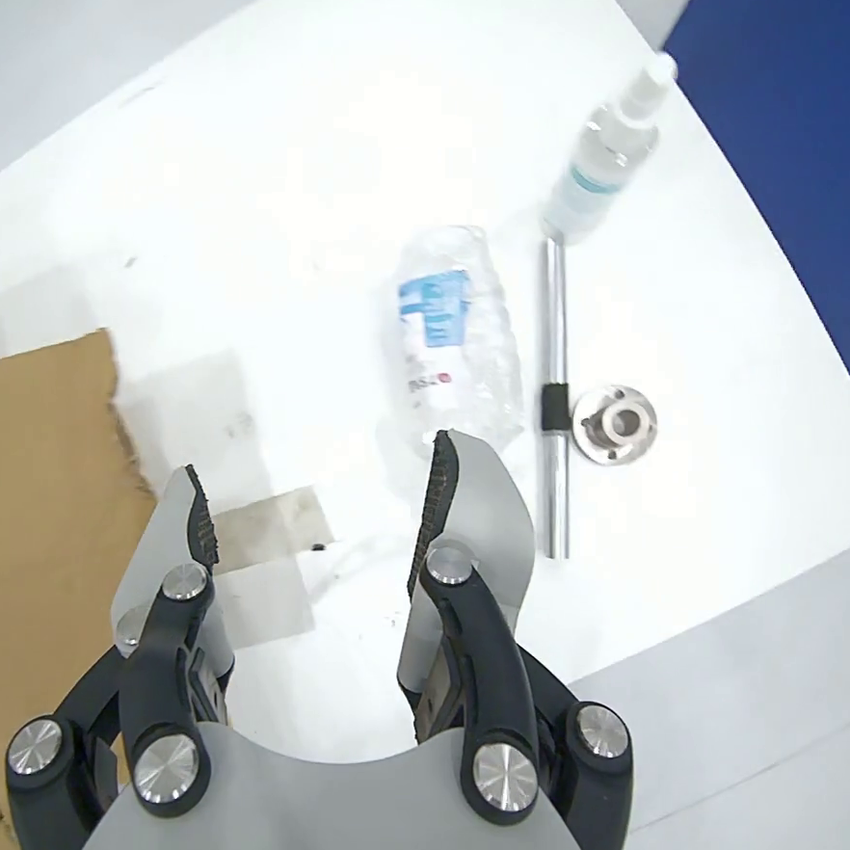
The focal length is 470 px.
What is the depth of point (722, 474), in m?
0.321
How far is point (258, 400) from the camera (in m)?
0.370
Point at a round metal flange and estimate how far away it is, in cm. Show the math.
Position in the image: (613, 419)
Edge pixels: (615, 385), (615, 464)
Size in the image = 464 − 385 = 79 px
True size ≈ 5.7 cm
Distance from the camera = focal length × true size / size in the image = 470 × 5.7 / 79 = 33.9 cm
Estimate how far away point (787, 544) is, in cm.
31.4
